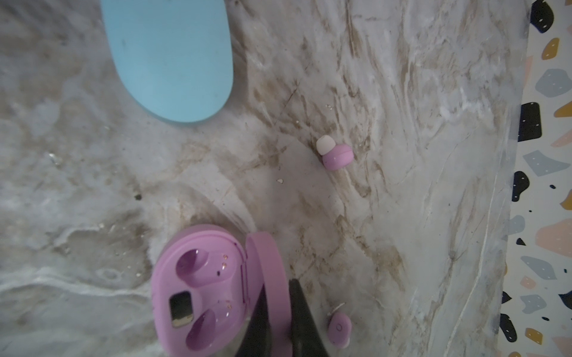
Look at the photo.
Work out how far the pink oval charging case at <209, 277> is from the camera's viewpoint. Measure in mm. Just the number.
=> 93
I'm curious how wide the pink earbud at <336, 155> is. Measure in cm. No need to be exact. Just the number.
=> 2
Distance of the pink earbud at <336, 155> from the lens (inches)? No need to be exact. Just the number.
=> 5
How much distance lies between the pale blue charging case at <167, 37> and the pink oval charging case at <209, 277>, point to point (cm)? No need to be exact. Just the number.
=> 9
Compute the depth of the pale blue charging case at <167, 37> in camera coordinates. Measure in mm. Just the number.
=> 70
